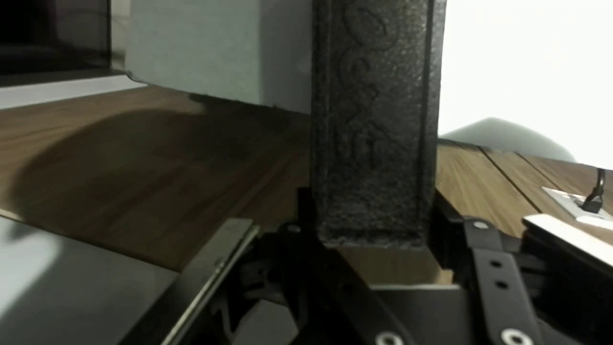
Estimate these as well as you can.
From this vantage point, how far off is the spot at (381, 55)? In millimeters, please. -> The camera is 135 mm from the spot at (381, 55).
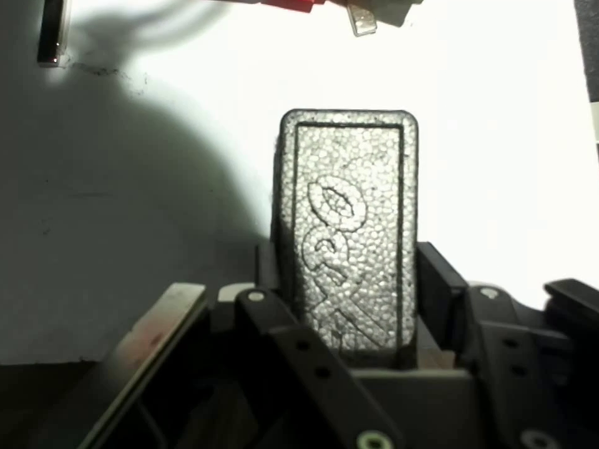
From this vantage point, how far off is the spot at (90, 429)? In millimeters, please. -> The camera is 76 mm from the spot at (90, 429).
